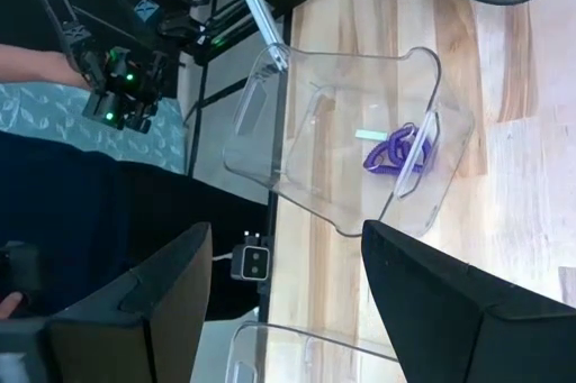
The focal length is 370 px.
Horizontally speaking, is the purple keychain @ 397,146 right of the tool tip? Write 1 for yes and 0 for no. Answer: 1
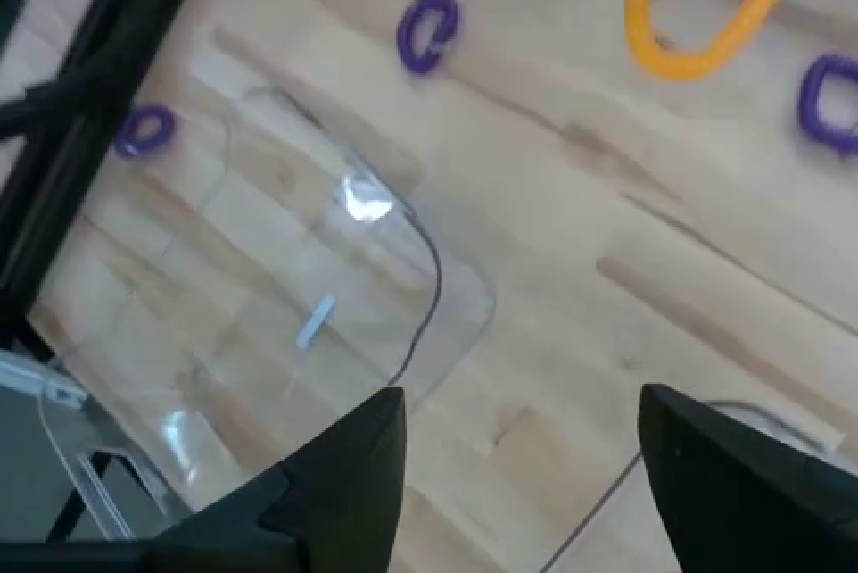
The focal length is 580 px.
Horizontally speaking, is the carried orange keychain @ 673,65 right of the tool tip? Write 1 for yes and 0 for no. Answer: 1
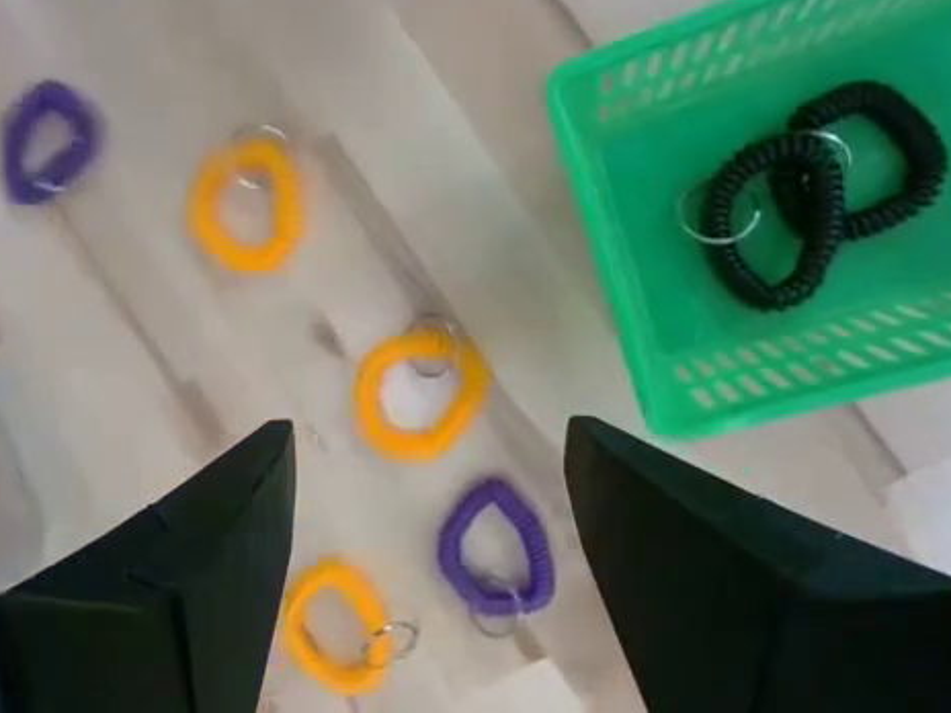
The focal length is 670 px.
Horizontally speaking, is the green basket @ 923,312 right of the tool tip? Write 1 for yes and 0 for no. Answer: 1
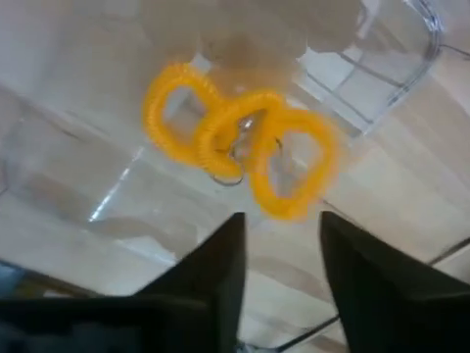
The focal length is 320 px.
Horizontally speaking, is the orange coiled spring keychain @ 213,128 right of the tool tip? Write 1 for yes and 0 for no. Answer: 0
